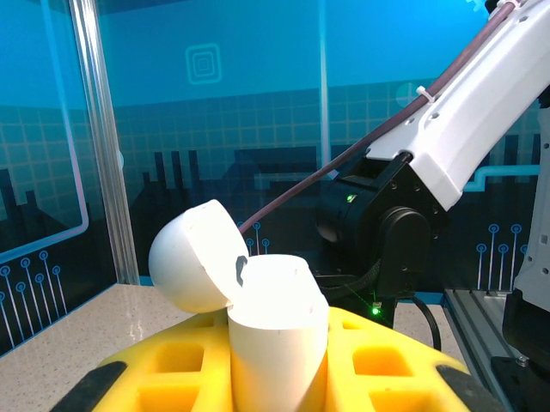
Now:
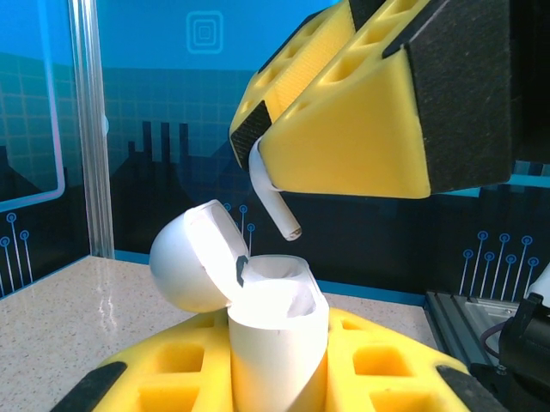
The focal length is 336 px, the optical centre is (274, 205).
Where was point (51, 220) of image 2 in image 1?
[79, 253]
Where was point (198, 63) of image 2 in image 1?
[201, 92]
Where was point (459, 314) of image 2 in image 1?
[478, 309]
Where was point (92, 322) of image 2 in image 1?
[124, 346]
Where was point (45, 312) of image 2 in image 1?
[81, 341]
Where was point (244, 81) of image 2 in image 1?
[244, 105]
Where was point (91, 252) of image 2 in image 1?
[118, 280]
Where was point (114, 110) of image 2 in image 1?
[127, 145]
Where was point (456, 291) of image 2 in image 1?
[474, 286]
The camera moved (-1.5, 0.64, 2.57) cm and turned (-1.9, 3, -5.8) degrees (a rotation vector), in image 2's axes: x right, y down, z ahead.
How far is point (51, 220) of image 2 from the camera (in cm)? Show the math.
Match in image 1: (79, 253)
Lens distortion: small
Without the rotation = (79, 253) rotated by (1.9, -3, 5.8) degrees = (52, 222)
Shift in y = 222 - 220 = 2 px, too small to triangulate
Estimated depth ≈ 67.1 cm
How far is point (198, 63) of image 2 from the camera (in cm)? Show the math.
Match in image 1: (201, 92)
Lens distortion: small
Without the rotation = (201, 92) rotated by (1.9, -3, 5.8) degrees = (194, 70)
Shift in y = 70 - 63 = 7 px, too small to triangulate
Estimated depth ≈ 65.9 cm
